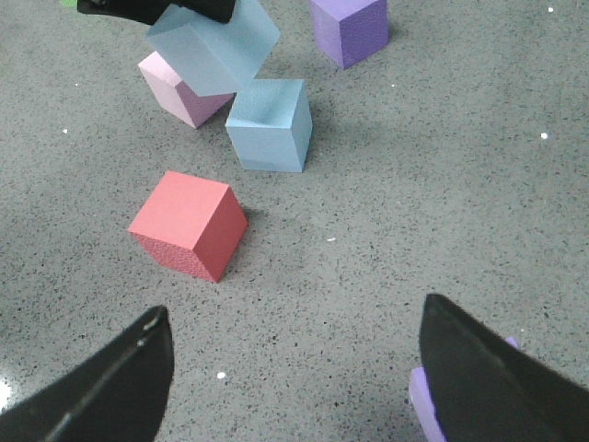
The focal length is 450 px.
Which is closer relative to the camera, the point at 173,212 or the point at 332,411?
the point at 332,411

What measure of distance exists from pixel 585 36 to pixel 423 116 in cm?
19.3

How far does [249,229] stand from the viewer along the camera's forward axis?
0.404 metres

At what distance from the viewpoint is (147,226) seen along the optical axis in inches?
13.81

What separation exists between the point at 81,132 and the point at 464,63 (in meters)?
0.424

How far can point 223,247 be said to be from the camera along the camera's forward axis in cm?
37.3

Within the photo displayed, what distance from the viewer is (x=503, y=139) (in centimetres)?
41.3

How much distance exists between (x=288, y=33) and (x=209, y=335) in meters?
0.373

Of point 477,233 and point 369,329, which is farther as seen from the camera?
point 477,233

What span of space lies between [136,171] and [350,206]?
22.5 cm

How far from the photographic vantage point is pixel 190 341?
1.171ft

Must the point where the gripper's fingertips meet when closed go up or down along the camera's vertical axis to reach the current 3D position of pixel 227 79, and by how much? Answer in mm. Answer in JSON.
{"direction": "up", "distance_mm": 127}

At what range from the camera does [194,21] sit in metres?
0.298

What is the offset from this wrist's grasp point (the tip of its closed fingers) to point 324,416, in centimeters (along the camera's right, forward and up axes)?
(1.9, 19.4, -10.8)

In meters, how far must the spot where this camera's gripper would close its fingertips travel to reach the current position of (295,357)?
0.232

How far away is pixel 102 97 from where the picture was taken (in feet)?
1.786

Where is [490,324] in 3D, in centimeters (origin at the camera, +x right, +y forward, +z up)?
(14.2, 32.5, -8.1)

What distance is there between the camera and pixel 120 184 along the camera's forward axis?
0.462 metres

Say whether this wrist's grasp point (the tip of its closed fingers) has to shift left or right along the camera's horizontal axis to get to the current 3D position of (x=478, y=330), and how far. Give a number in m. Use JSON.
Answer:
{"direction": "right", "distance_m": 0.036}

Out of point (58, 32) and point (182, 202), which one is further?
point (58, 32)

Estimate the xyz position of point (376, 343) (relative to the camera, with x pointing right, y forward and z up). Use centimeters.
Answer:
(6.2, 33.2, -9.7)

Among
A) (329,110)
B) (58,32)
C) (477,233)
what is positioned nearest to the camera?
(477,233)

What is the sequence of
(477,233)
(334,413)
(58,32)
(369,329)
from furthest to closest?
1. (58,32)
2. (477,233)
3. (369,329)
4. (334,413)

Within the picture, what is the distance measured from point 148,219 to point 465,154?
280 mm

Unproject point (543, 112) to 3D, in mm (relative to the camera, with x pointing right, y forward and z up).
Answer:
(232, 422, 90)

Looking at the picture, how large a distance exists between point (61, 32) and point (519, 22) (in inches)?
23.19

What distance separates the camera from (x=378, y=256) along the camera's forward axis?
36.9cm
